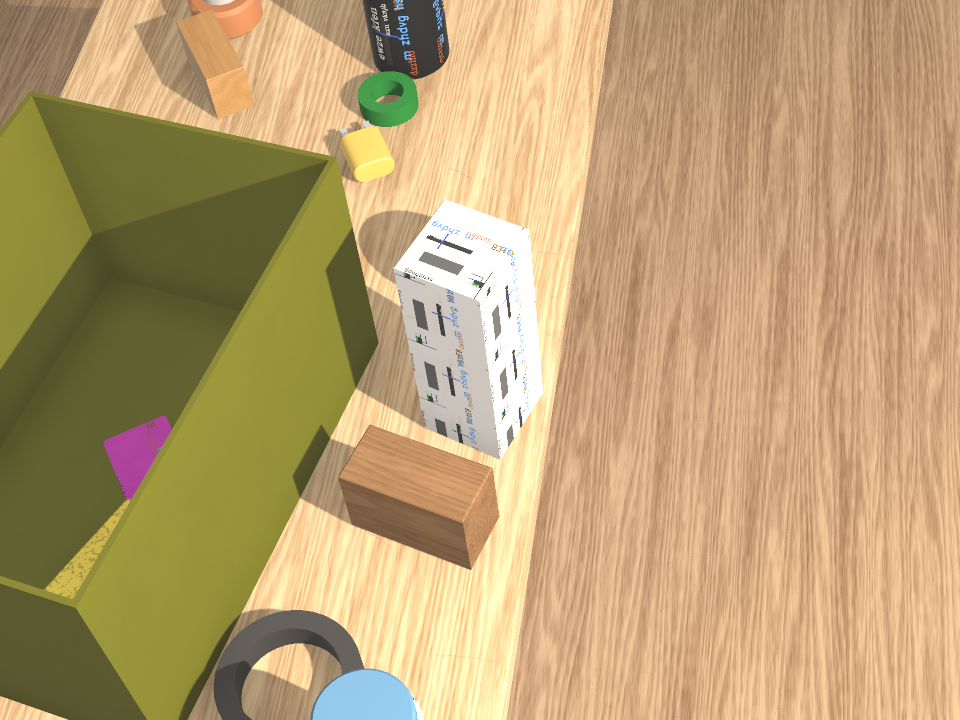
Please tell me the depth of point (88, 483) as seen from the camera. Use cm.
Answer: The camera is 118.5 centimetres from point (88, 483).
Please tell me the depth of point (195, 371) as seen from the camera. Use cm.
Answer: The camera is 124.4 centimetres from point (195, 371).
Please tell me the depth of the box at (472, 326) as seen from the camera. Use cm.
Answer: The camera is 104.1 centimetres from the box at (472, 326).
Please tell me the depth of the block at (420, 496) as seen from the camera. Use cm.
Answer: The camera is 107.2 centimetres from the block at (420, 496).
